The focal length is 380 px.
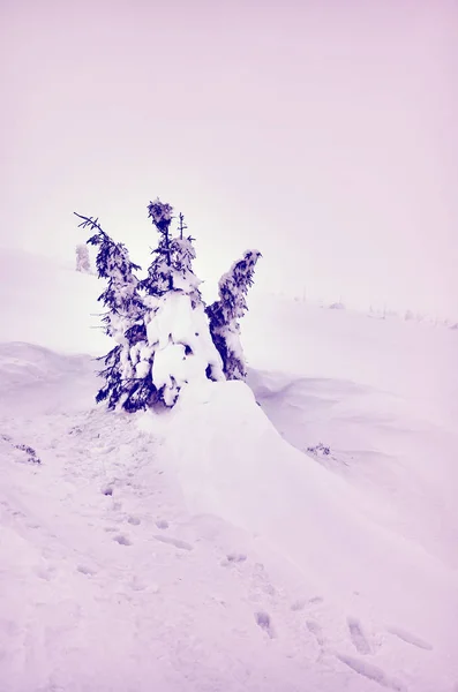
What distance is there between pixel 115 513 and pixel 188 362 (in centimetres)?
456

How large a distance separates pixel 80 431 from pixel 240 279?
649 cm

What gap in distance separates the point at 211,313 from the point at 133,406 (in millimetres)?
4077

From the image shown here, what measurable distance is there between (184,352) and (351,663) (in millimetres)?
7302

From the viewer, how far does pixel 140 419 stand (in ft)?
31.6

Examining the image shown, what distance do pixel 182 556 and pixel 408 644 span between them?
279 centimetres

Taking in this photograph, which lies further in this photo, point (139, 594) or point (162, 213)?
point (162, 213)

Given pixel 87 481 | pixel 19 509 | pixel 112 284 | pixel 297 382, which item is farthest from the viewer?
pixel 297 382

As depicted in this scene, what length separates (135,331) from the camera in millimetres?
11359

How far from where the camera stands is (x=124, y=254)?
460 inches

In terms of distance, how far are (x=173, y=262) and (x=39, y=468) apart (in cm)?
664

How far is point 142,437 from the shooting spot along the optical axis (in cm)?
877

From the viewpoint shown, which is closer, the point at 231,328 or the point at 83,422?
the point at 83,422

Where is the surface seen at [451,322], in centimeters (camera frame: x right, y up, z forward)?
(1318, 140, 2222)

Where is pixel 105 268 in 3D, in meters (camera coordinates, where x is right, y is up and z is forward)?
(-3.76, 2.37, 11.43)

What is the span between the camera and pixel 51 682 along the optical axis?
2.62 meters

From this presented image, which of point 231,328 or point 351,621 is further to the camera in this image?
point 231,328

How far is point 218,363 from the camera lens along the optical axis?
10570 mm

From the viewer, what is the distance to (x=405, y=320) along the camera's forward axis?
21328mm

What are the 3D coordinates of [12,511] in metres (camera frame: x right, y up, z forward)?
(-2.84, -2.17, 4.91)

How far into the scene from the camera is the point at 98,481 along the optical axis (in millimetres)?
6973

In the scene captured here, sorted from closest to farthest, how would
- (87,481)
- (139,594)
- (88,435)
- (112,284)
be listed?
(139,594) → (87,481) → (88,435) → (112,284)

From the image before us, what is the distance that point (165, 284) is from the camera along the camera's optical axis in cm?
1111
